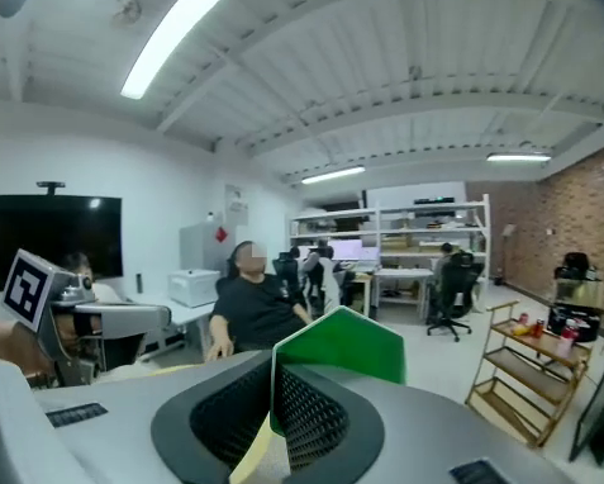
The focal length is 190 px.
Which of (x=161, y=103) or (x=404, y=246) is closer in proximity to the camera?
(x=161, y=103)

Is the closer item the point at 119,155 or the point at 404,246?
the point at 119,155

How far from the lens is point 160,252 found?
2377mm

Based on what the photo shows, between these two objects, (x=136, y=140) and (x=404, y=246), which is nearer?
(x=136, y=140)

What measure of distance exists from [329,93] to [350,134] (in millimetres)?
1505

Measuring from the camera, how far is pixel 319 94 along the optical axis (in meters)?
2.77

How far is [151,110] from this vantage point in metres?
2.17

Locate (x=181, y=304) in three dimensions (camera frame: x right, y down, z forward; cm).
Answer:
(-114.2, 60.0, 154.8)

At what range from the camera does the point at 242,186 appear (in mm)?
3958

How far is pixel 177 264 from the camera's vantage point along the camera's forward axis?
2632 mm

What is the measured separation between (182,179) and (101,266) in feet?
6.73

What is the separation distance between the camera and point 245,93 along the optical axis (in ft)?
8.19

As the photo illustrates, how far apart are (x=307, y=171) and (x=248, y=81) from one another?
3.80 meters

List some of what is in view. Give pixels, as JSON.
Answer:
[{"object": "green packet", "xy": [350, 345]}]

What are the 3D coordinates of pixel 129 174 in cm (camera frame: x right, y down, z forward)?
(-238.5, -102.8, 199.9)

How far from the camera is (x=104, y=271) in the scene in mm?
1294

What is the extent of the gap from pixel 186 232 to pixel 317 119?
316.9cm

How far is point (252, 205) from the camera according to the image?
4248 mm
